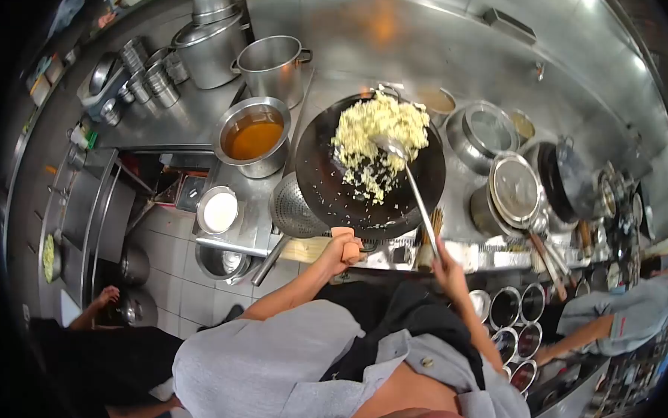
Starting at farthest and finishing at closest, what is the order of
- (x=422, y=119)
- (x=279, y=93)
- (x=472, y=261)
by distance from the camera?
(x=279, y=93) → (x=472, y=261) → (x=422, y=119)

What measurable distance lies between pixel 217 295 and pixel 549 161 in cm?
222.8

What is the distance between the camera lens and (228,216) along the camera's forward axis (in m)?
0.710

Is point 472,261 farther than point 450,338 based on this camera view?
Yes

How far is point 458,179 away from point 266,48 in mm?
1004

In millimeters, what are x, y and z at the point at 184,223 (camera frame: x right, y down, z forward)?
(-1176, 128, 1539)

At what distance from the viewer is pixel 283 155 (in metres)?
0.825

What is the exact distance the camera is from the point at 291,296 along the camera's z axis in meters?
0.461

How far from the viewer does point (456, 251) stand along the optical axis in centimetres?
67.0

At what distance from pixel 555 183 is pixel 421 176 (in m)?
0.799

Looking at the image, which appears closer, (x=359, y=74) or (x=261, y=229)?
(x=261, y=229)

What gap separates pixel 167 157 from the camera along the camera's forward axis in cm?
138.3

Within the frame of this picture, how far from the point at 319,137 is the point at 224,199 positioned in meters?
0.375

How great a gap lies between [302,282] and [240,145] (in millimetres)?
580

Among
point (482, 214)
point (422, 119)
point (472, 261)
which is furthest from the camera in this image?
point (482, 214)

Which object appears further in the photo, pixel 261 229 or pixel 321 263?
pixel 261 229

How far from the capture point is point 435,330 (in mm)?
248

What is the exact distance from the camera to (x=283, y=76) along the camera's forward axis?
0.793 m

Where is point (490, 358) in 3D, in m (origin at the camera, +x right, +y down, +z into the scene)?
(0.317, 0.324, 0.325)

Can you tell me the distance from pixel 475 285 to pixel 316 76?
132.4 cm

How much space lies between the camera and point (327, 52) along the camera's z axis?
1036 mm

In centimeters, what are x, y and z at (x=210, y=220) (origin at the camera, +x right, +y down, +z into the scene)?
(-42.8, 4.2, 72.1)

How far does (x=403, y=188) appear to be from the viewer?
2.313 ft
